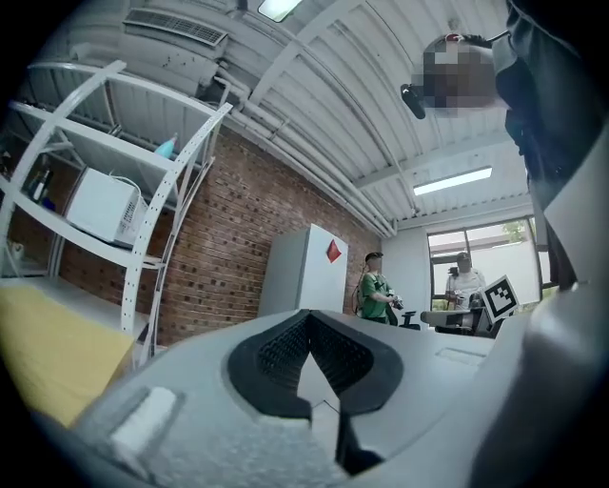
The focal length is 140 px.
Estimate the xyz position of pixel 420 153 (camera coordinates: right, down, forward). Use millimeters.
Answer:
(1587, -1202, 1495)

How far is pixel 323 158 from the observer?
1.58 m

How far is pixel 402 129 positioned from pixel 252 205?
77.67 inches

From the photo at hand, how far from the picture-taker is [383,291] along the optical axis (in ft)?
5.71

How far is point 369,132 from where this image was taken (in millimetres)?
1445

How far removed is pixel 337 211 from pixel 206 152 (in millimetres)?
1975

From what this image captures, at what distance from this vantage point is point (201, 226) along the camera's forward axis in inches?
41.13

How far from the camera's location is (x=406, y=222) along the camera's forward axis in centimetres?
307.2

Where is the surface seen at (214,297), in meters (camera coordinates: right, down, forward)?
(-0.762, 0.481, 1.037)

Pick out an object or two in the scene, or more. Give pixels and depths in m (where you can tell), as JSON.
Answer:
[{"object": "microwave", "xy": [100, 205]}, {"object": "white rack", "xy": [96, 136]}, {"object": "cabinet", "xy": [304, 272], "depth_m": 0.917}, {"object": "worktop", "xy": [48, 354]}]

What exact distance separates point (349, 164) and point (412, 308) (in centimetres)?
314.7

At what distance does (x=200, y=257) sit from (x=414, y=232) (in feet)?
13.21

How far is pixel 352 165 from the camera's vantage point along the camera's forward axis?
201.4 centimetres

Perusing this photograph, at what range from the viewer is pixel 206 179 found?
1100 mm

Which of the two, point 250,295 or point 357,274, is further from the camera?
point 357,274

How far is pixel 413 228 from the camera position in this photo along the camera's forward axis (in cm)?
302.5

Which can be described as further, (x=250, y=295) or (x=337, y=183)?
(x=337, y=183)

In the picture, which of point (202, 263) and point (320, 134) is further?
point (320, 134)
